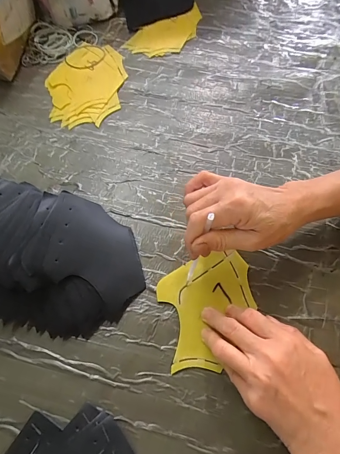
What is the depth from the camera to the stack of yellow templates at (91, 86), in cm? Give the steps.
Edge pixels: (84, 43), (84, 123)
True span across the line of sight ≈ 12.6 cm
Apparent span = 123 - 43 = 80 px
Focal length ≈ 290 px
Depth = focal length · true span / apparent span = 290 · 12.6 / 80 = 45.7 cm
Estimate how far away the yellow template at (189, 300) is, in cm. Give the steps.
Edge pixels: (217, 252), (217, 373)
True span across the line of sight ≈ 13.3 cm
Apparent span = 373 - 252 = 121 px
Depth = focal length · true span / apparent span = 290 · 13.3 / 121 = 31.9 cm
